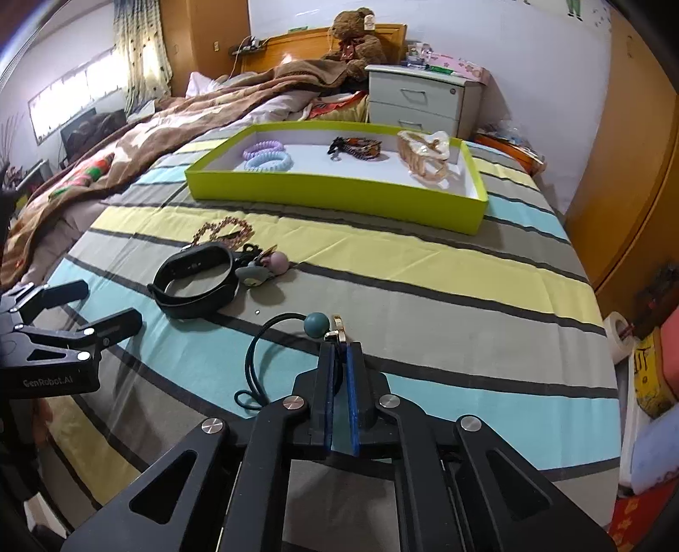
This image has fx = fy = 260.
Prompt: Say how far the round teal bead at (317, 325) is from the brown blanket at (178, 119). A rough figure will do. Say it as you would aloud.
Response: one hundred twenty-five centimetres

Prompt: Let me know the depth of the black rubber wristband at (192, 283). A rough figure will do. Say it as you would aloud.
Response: sixteen centimetres

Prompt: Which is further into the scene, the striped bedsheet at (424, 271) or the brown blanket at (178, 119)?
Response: the brown blanket

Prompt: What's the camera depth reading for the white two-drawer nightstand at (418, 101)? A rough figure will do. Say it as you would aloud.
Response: seventy-seven centimetres

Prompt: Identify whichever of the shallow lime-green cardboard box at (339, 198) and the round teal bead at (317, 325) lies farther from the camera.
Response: the shallow lime-green cardboard box

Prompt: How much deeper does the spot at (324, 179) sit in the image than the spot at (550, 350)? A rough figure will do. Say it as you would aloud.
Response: six centimetres

